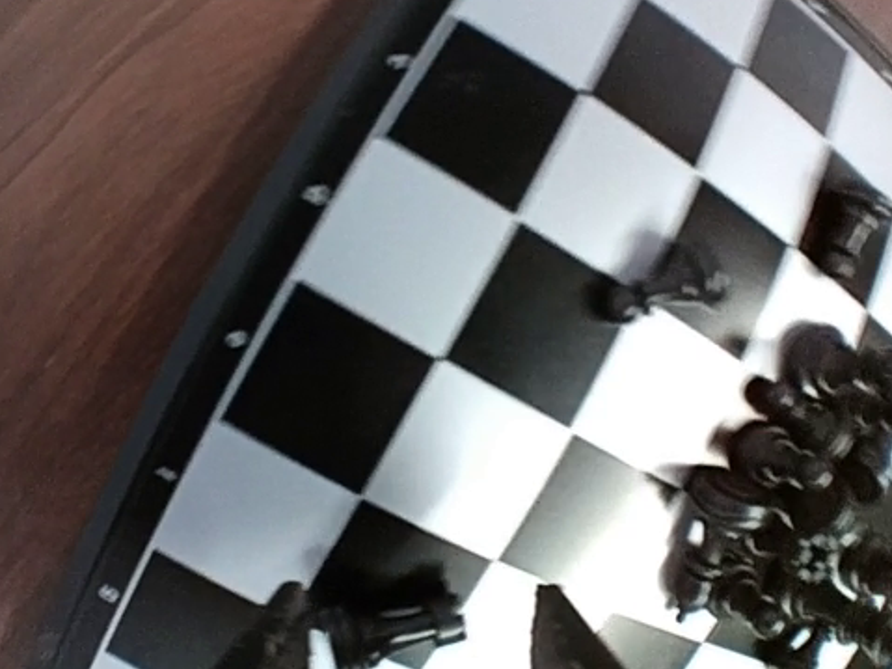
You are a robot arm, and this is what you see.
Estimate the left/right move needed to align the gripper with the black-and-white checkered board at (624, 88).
4.3 centimeters right to line up with the black-and-white checkered board at (624, 88).
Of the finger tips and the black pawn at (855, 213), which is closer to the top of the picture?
The black pawn at (855, 213) is closer to the top edge than the finger tips.
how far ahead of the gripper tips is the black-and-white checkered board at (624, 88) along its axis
Something like 7.1 centimeters.
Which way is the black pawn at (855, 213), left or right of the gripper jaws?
It's right for the black pawn at (855, 213).
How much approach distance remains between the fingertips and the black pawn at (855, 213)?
Roughly 6.0 centimeters ahead of the tips.
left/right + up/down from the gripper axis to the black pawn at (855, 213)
The alignment correction needed for the black pawn at (855, 213) in the gripper frame is 10.4 centimeters right and 5.1 centimeters up.
